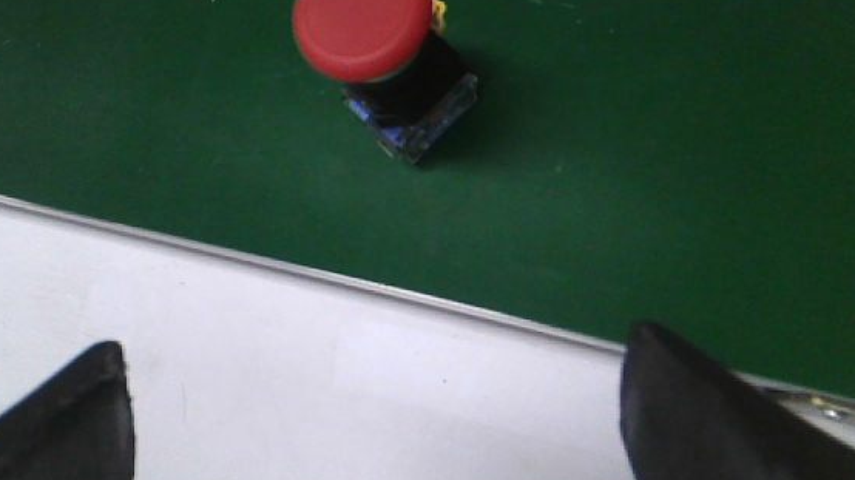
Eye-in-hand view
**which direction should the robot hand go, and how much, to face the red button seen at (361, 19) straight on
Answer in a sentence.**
Relative to where the gripper currently aims, the red button seen at (361, 19) lies 0.3 cm to the left and 4.5 cm up.

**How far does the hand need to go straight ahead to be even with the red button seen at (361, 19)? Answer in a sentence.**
Counting only the direction the gripper points, the red button seen at (361, 19) is ahead of the jaw tips by 8.2 cm.

